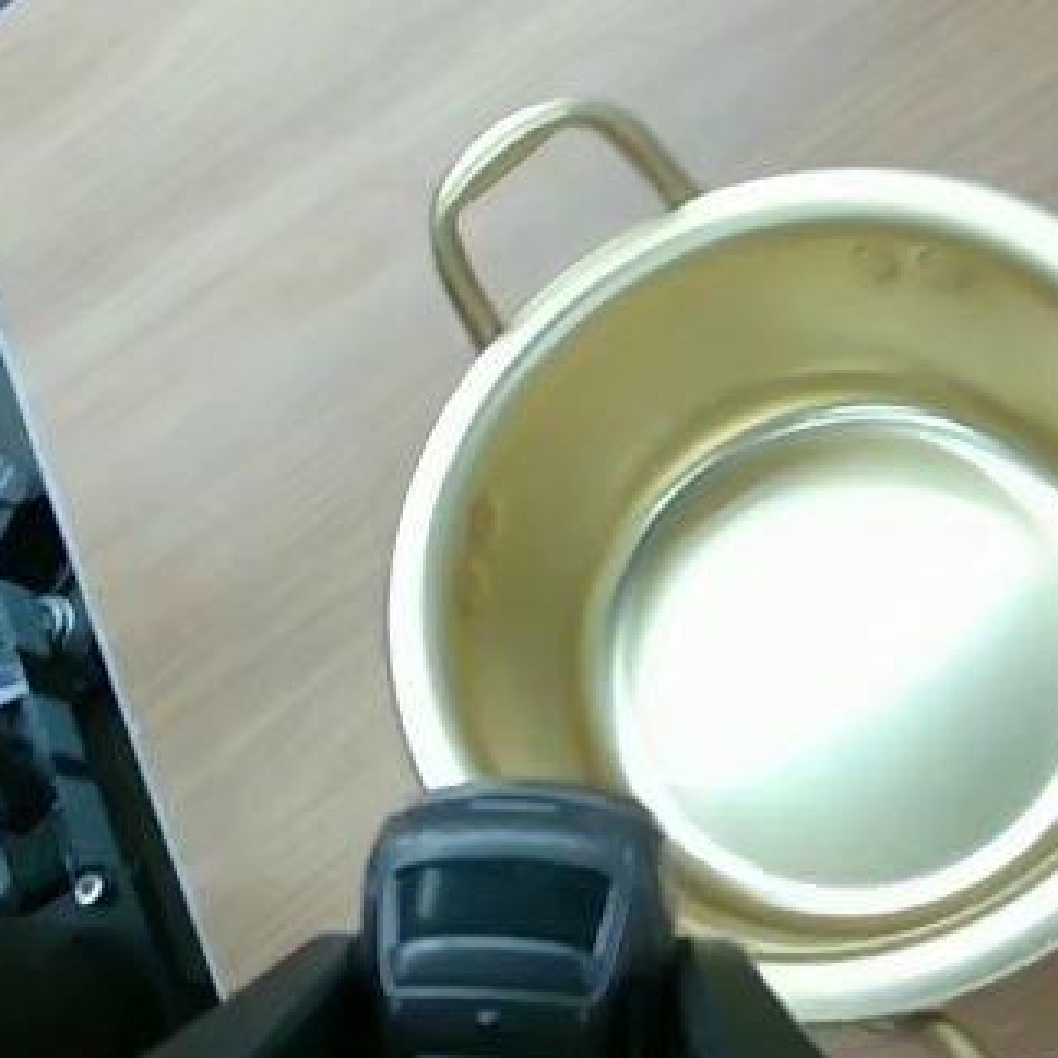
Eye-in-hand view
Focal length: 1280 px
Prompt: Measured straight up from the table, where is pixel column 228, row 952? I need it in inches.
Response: 0.0

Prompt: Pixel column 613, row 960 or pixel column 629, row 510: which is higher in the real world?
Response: pixel column 613, row 960

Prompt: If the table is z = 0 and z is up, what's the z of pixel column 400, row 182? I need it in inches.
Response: 0.0

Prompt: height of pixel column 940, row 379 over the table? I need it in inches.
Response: 0.7

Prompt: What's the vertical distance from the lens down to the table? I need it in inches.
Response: 11.5

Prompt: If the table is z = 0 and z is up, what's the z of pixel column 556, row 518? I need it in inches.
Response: 1.4

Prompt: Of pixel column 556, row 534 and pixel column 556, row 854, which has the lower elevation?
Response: pixel column 556, row 534

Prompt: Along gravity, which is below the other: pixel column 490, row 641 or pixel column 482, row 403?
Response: pixel column 490, row 641

